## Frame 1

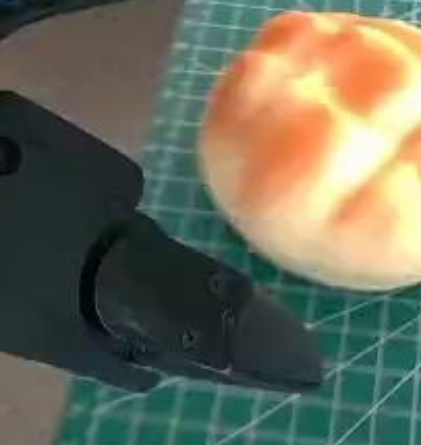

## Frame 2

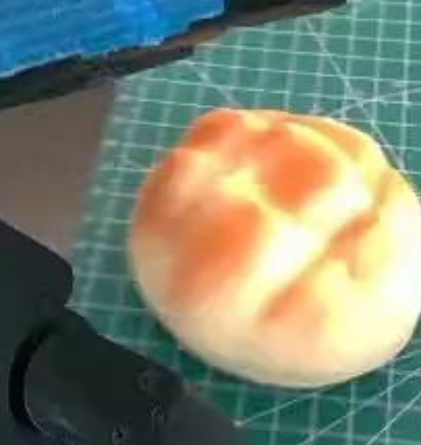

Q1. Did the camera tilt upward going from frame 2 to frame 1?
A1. no

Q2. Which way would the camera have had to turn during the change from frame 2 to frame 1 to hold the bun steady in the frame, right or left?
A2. right

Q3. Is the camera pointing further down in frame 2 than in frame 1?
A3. no

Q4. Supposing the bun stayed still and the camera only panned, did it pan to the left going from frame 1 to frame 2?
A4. no

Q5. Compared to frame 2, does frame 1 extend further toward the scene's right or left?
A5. left

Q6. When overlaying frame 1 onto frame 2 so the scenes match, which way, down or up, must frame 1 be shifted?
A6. down

